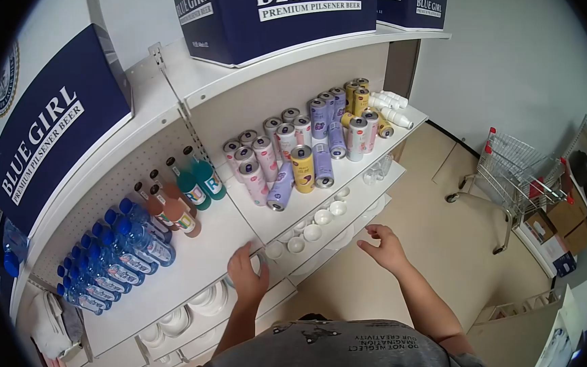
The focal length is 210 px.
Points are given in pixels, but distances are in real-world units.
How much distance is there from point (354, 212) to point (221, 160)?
82.2cm

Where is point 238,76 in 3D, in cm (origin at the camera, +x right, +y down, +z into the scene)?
(-6.6, -12.8, 22.0)

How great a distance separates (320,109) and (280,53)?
0.444 metres

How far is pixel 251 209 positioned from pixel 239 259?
0.197 metres

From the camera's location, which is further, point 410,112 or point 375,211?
point 375,211

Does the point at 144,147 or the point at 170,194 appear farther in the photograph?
the point at 170,194

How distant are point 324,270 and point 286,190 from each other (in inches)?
32.27

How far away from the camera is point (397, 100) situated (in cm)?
82.1

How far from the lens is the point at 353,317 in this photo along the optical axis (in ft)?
3.702

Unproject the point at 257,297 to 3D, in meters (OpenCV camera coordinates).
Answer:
(-0.079, 0.243, 0.399)

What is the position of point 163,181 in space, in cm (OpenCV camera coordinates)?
(-36.1, -0.6, 49.8)

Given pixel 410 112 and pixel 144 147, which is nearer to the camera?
pixel 144 147

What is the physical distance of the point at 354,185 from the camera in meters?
1.094

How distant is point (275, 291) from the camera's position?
3.538ft

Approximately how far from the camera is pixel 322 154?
637 millimetres

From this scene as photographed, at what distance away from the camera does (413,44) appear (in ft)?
4.848

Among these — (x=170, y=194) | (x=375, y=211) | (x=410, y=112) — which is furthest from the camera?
(x=375, y=211)

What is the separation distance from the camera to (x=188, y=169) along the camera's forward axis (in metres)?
0.538

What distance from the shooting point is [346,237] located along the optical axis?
4.033ft

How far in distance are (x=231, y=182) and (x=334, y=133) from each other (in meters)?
0.385

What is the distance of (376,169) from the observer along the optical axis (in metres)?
1.011

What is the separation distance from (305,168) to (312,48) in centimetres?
31.9

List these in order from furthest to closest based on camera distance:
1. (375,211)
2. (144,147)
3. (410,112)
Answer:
(375,211)
(410,112)
(144,147)
